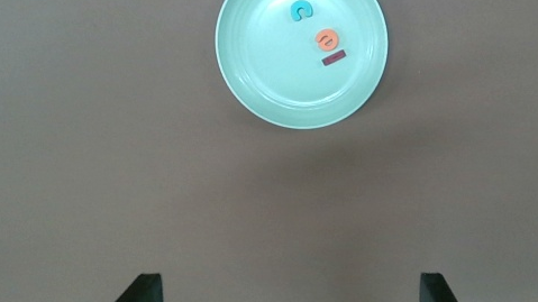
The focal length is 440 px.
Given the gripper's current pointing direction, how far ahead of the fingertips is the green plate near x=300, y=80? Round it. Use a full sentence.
Counting only the direction the gripper points, the green plate near x=300, y=80 is ahead of the jaw tips by 37 centimetres.
